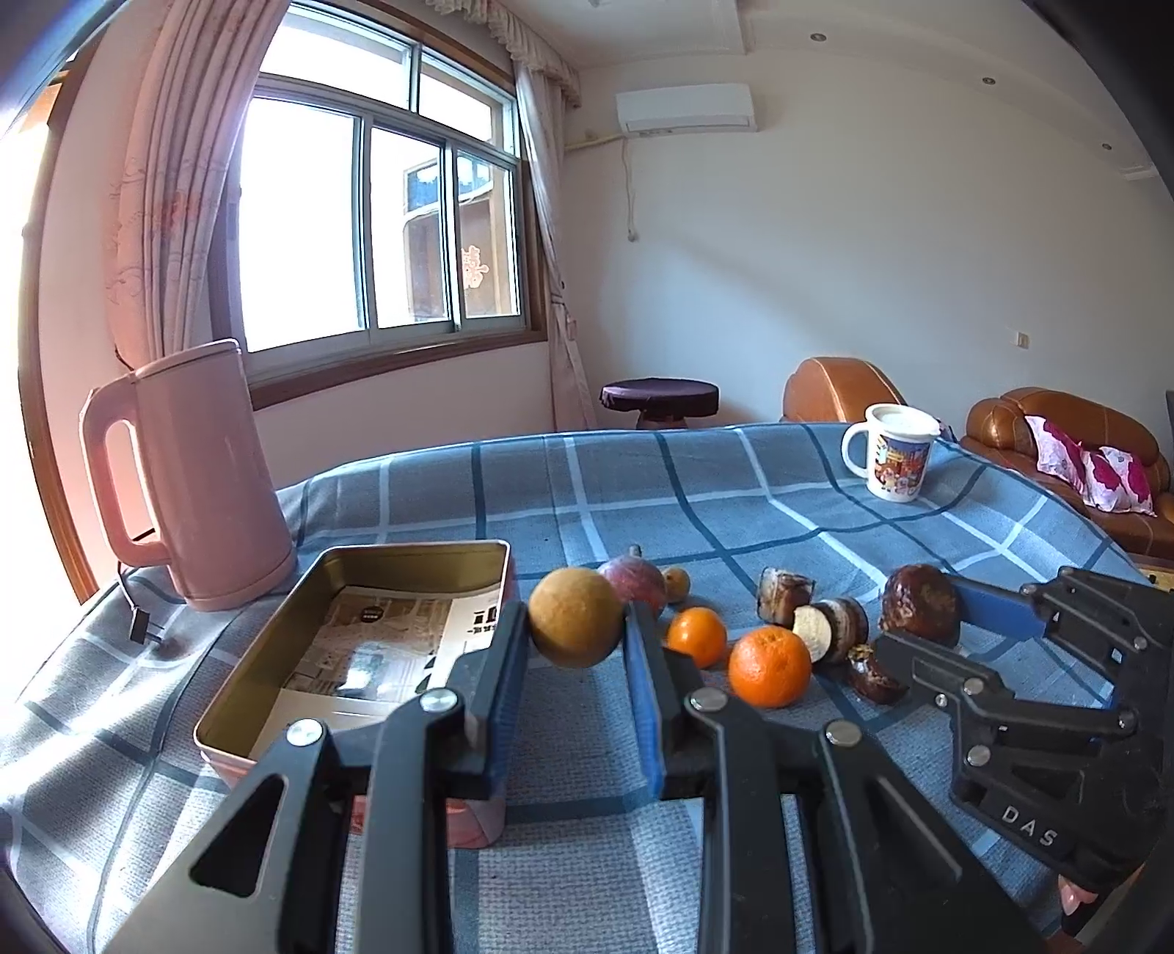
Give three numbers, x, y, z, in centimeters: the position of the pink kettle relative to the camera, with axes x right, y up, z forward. (-30.3, -4.0, 30.4)
